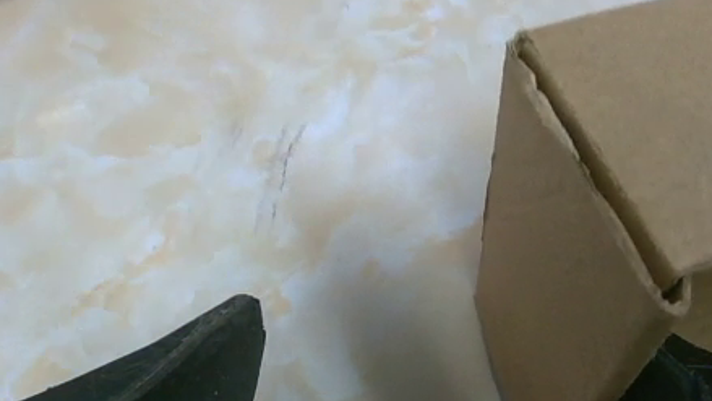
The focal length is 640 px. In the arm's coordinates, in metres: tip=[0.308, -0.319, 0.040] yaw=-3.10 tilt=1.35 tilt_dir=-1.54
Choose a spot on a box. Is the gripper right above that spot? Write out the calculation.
Box: pixel (709, 161)
Spot straight below the gripper: (417, 341)
Error right in the picture ≈ 0.038 m
Error up in the picture ≈ -0.006 m (measured in the arm's xy plane; from this camera angle, the point appears above the landing spot)
Picture right, in the arm's axes = (cos(yaw), sin(yaw)) = (cos(-3.10), sin(-3.10)) = (-0.999, -0.042)
Picture up, in the arm's axes = (-sin(yaw), cos(yaw)) = (0.042, -0.999)
Move = error right × picture right + error up × picture up = 0.038 × (-0.999, -0.042) + (-0.006) × (0.042, -0.999) = (-0.038, 0.004) m
New position = tip + move = (0.308, -0.319) + (-0.038, 0.004) = (0.270, -0.315) m
Length of the move = √((-0.038)² + 0.004²) = 0.038 m
Lined up (within 0.02 m)? 0.038 ≥ 0.02, so no
